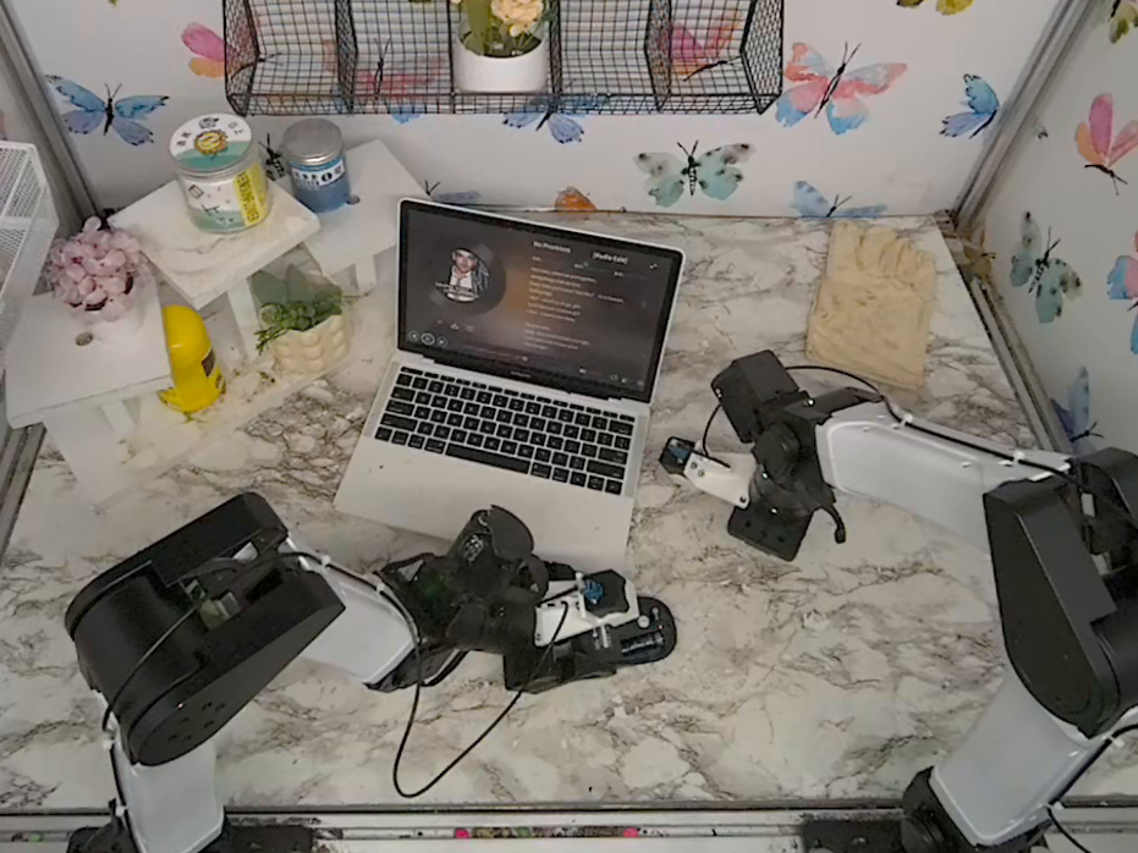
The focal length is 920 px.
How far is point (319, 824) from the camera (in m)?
0.782
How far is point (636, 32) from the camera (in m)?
1.013
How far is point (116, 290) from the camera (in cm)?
83.3
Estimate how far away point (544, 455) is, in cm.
99.6
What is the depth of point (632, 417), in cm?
102.7
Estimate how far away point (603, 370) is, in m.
1.023
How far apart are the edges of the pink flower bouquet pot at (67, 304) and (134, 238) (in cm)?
8.2
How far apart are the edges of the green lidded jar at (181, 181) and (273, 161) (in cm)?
8.5
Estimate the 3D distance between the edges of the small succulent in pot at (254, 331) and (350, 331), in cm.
10.5
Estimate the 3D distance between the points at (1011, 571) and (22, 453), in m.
0.992
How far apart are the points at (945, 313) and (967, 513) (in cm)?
65.8
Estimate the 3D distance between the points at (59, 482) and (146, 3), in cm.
53.5
